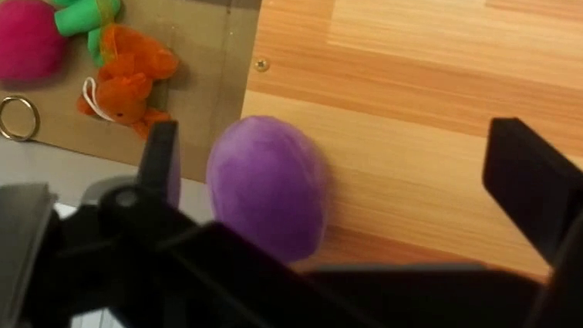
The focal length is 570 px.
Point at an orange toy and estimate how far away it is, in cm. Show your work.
Position in the image: (139, 61)
Endpoints: (118, 122), (148, 36)
Size in pixels = sqrt((148 - 118)^2 + (122 - 36)^2) = 91 px
Physical size ≈ 6.4 cm
Depth = focal length * physical size / size in pixels = 570 * 6.4 / 91 = 40.1 cm
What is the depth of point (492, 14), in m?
0.27
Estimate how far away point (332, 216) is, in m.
0.30
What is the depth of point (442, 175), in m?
0.28
